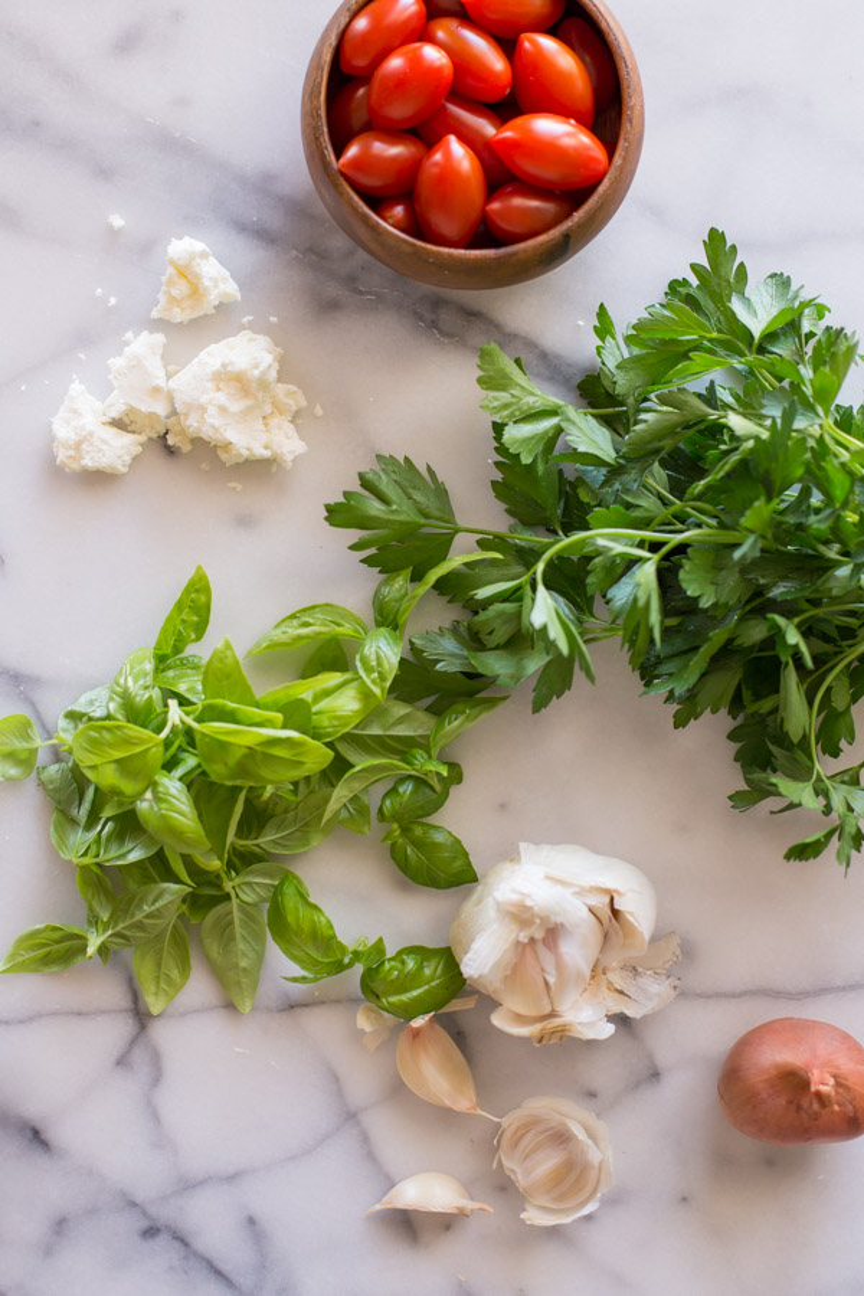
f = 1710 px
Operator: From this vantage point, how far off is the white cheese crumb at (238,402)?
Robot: It's roughly 17.0 inches from the lens.
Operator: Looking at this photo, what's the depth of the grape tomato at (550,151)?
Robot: That's 16.0 inches.
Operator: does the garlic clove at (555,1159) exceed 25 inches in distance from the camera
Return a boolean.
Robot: false
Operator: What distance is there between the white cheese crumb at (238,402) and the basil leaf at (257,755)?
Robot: Roughly 3.6 inches in a straight line.
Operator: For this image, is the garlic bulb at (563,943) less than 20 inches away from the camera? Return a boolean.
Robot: true
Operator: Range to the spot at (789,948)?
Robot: Estimated at 17.7 inches.
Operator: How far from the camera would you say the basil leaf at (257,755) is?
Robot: Estimated at 15.9 inches.
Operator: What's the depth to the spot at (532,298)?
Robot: Close to 17.6 inches.
